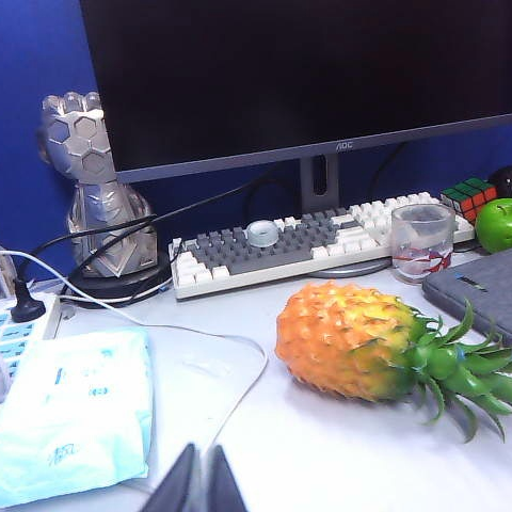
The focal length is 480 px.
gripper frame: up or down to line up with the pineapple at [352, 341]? Down.
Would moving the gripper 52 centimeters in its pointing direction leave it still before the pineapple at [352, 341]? No.
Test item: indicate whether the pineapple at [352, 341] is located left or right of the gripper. Right.
